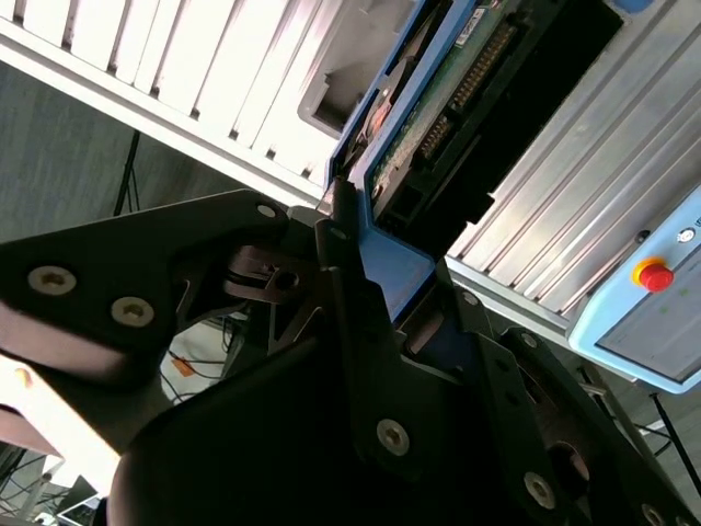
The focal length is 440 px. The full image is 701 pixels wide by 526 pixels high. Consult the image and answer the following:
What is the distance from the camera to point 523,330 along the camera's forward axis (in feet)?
0.43

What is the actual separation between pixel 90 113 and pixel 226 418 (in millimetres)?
1380

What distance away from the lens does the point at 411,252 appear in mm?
134

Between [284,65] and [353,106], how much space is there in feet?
0.24

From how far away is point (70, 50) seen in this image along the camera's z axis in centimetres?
38.3

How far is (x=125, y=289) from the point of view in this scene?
0.07 m

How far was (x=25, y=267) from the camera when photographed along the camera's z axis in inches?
2.71

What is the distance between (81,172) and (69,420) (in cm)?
144.7

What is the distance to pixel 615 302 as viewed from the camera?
0.48m

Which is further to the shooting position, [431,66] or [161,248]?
[431,66]

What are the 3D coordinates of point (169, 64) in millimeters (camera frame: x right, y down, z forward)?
(-163, -176, 389)

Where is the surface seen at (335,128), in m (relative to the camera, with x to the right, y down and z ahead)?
(-0.012, -0.114, 0.380)

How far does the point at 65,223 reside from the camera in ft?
4.46

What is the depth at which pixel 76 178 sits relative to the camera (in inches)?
50.38

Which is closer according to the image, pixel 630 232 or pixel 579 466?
pixel 579 466

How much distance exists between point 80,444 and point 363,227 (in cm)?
9.1

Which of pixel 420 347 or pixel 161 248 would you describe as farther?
pixel 420 347
